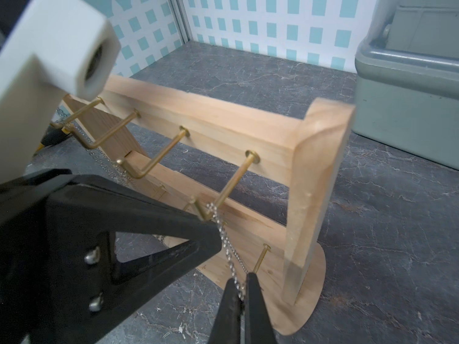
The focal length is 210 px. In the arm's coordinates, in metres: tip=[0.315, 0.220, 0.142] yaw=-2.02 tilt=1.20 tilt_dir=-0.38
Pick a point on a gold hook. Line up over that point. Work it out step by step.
Gold hook: at (233, 181)
Going straight down, the gripper lands at: (263, 336)
Error right in the image ≈ 0.004 m
Error up in the image ≈ 0.025 m
Image right, in the arm's axes = (cos(yaw), sin(yaw)) = (cos(-2.02), sin(-2.02)) = (-0.434, -0.901)
Image up, in the arm's axes = (-sin(yaw), cos(yaw)) = (0.901, -0.434)
Move = error right * image right + error up * image up = 0.004 * (-0.434, -0.901) + 0.025 * (0.901, -0.434) = (0.021, -0.014) m
Target = tip + move = (0.315, 0.220) + (0.021, -0.014) = (0.336, 0.206) m
Length of the move = sqrt(0.021^2 + (-0.014)^2) = 0.025 m
Lined up before the move (within 0.02 m)? 0.025 >= 0.02, so no
